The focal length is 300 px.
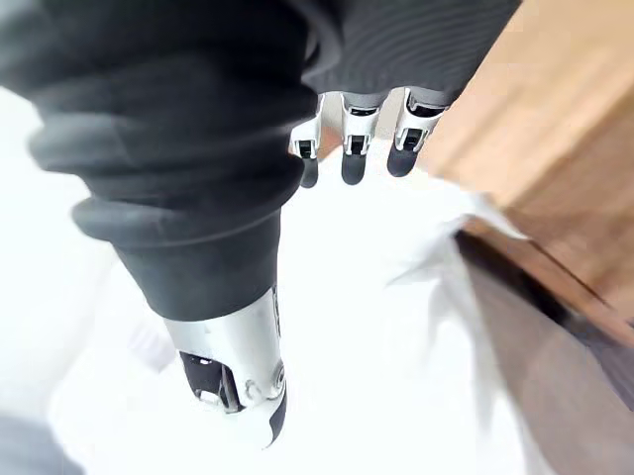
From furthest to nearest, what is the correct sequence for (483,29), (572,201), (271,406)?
(572,201) > (271,406) > (483,29)

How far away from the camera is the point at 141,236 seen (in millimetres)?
53

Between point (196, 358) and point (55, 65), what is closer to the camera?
point (55, 65)

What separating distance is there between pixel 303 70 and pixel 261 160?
21 mm

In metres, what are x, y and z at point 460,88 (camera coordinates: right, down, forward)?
(0.045, -0.048, 0.089)

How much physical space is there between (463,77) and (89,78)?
86 millimetres

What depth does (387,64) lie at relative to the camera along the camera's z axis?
0.07m

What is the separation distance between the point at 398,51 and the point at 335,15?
2.0 cm

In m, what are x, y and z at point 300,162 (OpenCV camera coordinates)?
(-0.002, -0.019, 0.067)

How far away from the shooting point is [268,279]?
0.07 m

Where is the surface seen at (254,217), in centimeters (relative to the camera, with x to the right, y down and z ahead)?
(-1.1, -0.6, 5.8)

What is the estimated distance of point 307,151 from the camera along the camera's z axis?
0.17 m

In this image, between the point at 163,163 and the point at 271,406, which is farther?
the point at 271,406

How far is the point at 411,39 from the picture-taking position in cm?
6.1

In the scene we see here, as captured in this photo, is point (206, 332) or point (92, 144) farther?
point (206, 332)

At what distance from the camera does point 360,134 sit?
0.16 m

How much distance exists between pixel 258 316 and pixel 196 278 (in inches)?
0.74

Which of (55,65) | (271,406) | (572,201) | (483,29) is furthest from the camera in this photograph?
(572,201)

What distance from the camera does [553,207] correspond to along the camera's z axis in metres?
0.45

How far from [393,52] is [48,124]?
0.07 meters

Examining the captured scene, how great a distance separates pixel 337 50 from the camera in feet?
0.19

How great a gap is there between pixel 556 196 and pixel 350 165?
0.43m

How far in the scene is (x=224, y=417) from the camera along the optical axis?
83 mm
